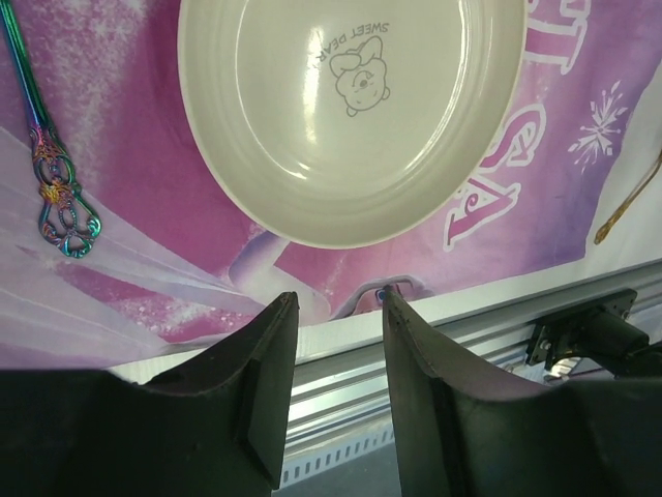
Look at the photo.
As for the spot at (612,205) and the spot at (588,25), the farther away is the spot at (612,205).
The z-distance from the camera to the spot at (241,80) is 0.195 m.
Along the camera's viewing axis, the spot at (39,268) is 0.196 m out.
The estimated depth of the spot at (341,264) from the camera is 0.284 m.
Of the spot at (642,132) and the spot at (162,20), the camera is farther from the spot at (642,132).
